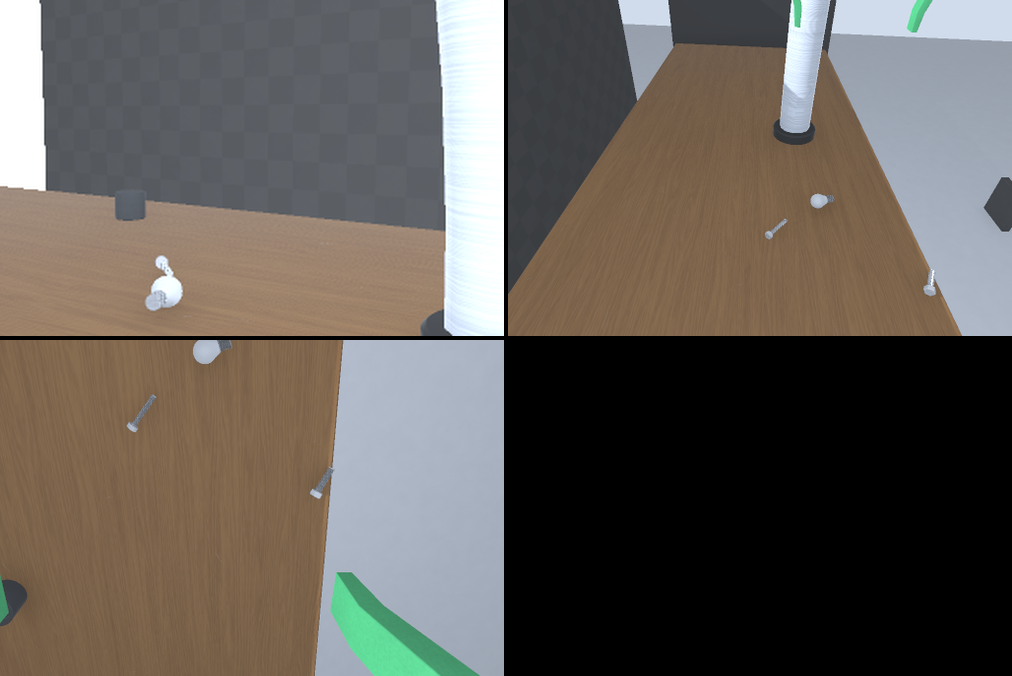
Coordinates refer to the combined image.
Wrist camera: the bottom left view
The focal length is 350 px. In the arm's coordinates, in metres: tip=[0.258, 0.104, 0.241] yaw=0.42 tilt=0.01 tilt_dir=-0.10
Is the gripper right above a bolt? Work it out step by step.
Bolt: at (141, 414)
Spot straight below the gripper: (190, 432)
Error right in the picture ≈ -0.052 m
Error up in the picture ≈ 0.020 m
Picture right, in the arm's axes = (cos(yaw), sin(yaw)) = (cos(0.42), sin(0.42)) = (0.913, 0.408)
Picture up, in the arm's axes = (-sin(yaw), cos(yaw)) = (-0.408, 0.913)
Move = error right × picture right + error up × picture up = -0.052 × (0.913, 0.408) + 0.020 × (-0.408, 0.913) = (-0.056, -0.003) m
Target = tip + move = (0.258, 0.104) + (-0.056, -0.003) = (0.202, 0.101) m
Length of the move = √((-0.056)² + (-0.003)²) = 0.056 m
Lined up (within 0.02 m)? 0.056 ≥ 0.02, so no
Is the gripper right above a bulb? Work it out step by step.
Bulb: at (209, 349)
Spot straight below the gripper: (190, 432)
Error right in the picture ≈ 0.019 m
Error up in the picture ≈ 0.082 m
Picture right, in the arm's axes = (cos(yaw), sin(yaw)) = (cos(0.42), sin(0.42)) = (0.913, 0.408)
Picture up, in the arm's axes = (-sin(yaw), cos(yaw)) = (-0.408, 0.913)
Move = error right × picture right + error up × picture up = 0.019 × (0.913, 0.408) + 0.082 × (-0.408, 0.913) = (-0.016, 0.083) m
Target = tip + move = (0.258, 0.104) + (-0.016, 0.083) = (0.242, 0.187) m
Length of the move = √((-0.016)² + 0.083²) = 0.085 m
Lined up (within 0.02 m)? 0.085 ≥ 0.02, so no
